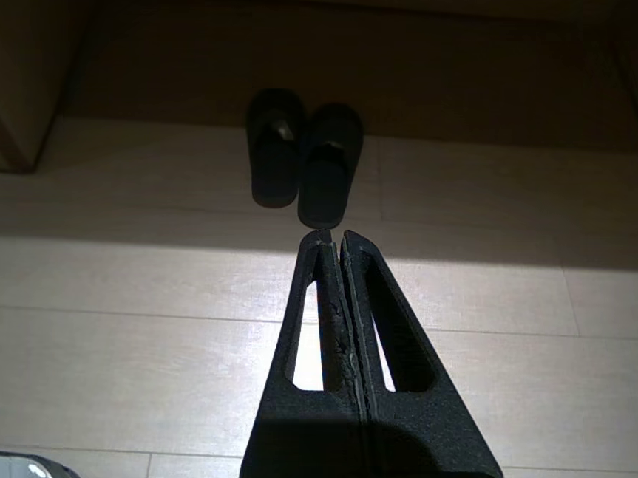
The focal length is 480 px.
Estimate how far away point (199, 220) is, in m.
0.808
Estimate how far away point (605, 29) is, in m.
1.075
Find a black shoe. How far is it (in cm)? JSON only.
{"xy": [274, 114], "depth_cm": 86.9}
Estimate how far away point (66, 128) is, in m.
0.880
